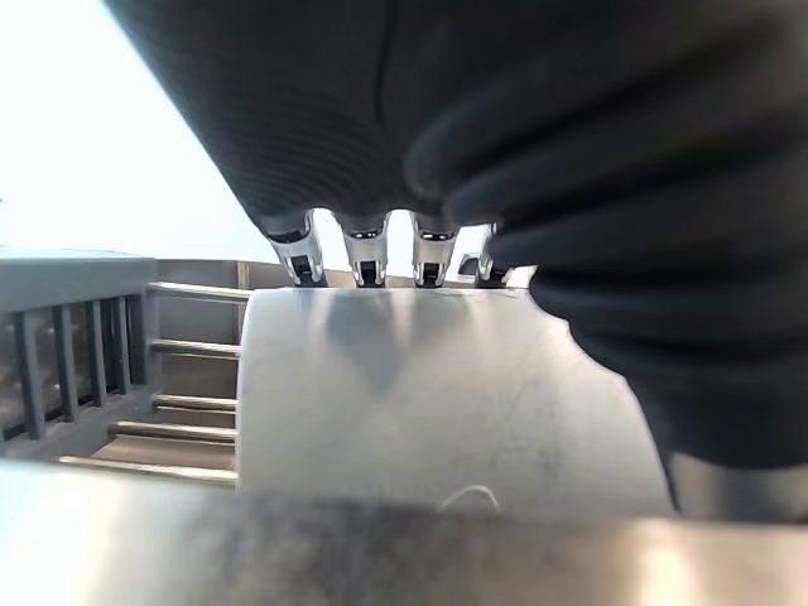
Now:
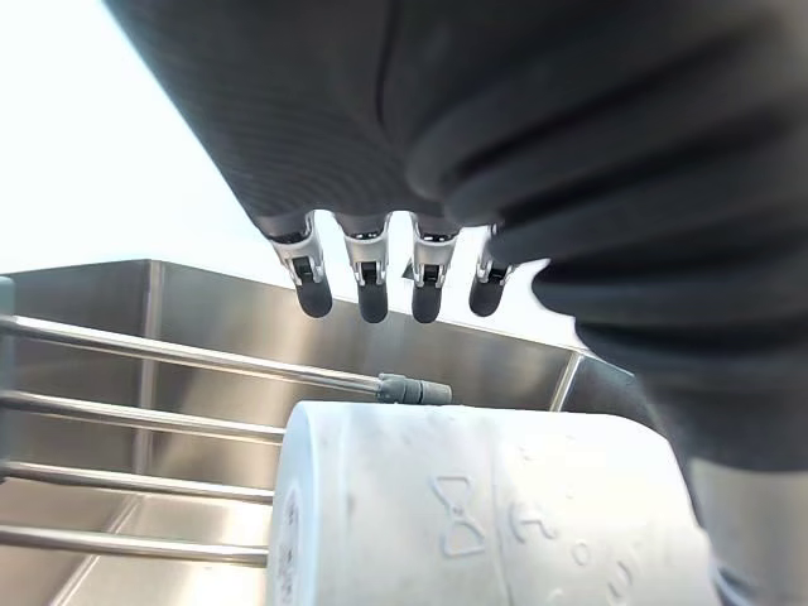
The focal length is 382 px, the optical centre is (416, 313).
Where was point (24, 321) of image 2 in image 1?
[166, 285]
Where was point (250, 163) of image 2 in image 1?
on the gripper
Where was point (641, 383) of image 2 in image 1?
on the gripper
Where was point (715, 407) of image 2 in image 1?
on the gripper
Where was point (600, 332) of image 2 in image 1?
on the gripper
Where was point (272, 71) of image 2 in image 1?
on the gripper
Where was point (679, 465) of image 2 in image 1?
on the gripper
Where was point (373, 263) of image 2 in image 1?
on the gripper
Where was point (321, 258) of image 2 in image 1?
on the gripper
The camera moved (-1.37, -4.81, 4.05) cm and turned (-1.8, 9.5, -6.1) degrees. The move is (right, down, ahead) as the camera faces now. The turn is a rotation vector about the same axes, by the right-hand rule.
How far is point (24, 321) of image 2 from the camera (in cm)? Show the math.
In image 1: (166, 285)
Lens distortion: small
Without the rotation = (166, 285) rotated by (1.8, -9.5, 6.1) degrees = (68, 234)
Parallax in y = 234 - 321 = -87 px
Pixels from centre = 234 - 313 = -79 px
Depth = (focal length * move down - pixels from centre * move ahead) / parallax = (382 * (-4.81) - (-79) * 4.05) / (-87) = (-1837.42 - (-319.95)) / (-87) = -1517.47 / (-87) = 17.4 cm
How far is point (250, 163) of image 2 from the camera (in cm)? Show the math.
In image 1: it moves with the camera, so can't triangulate
Depth by eye ≈ 7.5 cm
